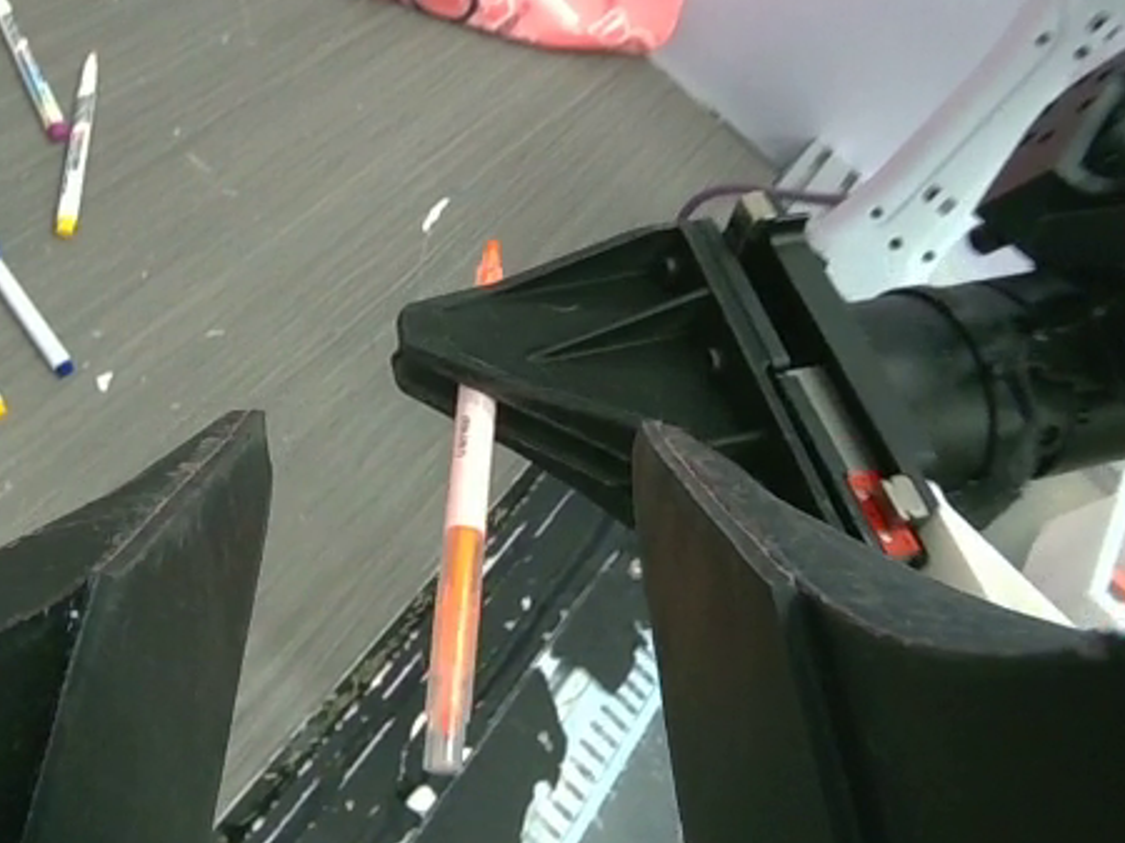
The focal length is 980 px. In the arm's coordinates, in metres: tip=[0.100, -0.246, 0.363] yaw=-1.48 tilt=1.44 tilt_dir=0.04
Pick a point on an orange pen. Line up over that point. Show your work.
Orange pen: at (458, 589)
Where the gripper would land: (157, 751)
Gap right in the picture ≈ 0.030 m
Gap up in the picture ≈ -0.001 m
Picture right, in the arm's axes = (cos(yaw), sin(yaw)) = (cos(-1.48), sin(-1.48)) = (0.091, -0.996)
Picture up, in the arm's axes = (-sin(yaw), cos(yaw)) = (0.996, 0.091)
Move = gap right × picture right + gap up × picture up = 0.030 × (0.091, -0.996) + (-0.001) × (0.996, 0.091) = (0.002, -0.030) m
Target = tip + move = (0.100, -0.246) + (0.002, -0.030) = (0.102, -0.276) m
Distance to move = √(0.002² + (-0.030)²) = 0.030 m
Lined up to begin with (within 0.02 m)? 0.030 ≥ 0.02, so no
